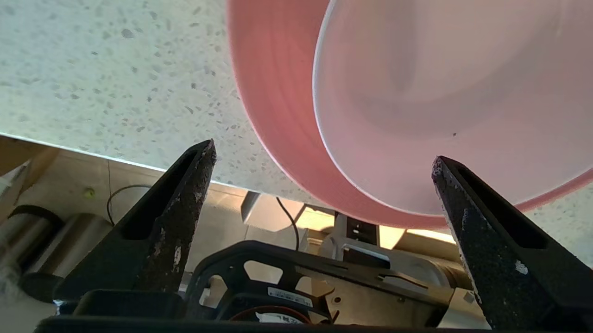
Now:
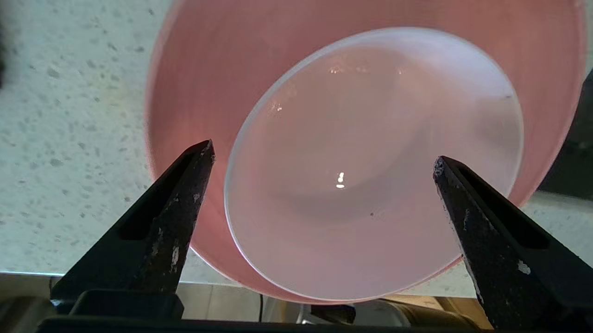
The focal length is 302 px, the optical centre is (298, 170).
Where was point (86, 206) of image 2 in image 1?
[154, 89]
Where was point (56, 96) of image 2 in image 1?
out of view
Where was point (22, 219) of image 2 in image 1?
[94, 97]
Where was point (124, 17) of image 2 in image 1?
out of view
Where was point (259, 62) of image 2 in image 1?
out of view
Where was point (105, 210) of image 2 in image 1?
[171, 96]
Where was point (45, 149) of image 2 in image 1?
[118, 17]
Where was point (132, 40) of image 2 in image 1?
out of view
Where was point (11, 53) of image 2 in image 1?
out of view
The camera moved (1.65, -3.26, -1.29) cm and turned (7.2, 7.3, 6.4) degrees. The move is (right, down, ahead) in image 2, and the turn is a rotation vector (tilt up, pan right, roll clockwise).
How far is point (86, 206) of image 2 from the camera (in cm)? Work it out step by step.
Same point in image 1: (154, 89)
Lens distortion: small
Without the rotation = (154, 89) rotated by (-7.2, -7.3, -6.4) degrees = (101, 143)
Shift in y = 143 - 206 = -63 px
Pixels from centre = 143 - 170 = -27 px
Depth = (focal length * move down - pixels from centre * move ahead) / shift = (302 * (-3.26) - (-27) * (-1.29)) / (-63) = (-984.52 - 34.83) / (-63) = -1019.35 / (-63) = 16.2 cm
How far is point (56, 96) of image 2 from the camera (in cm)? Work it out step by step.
Same point in image 1: out of view, so can't triangulate
Estimated depth ~ 13.4 cm
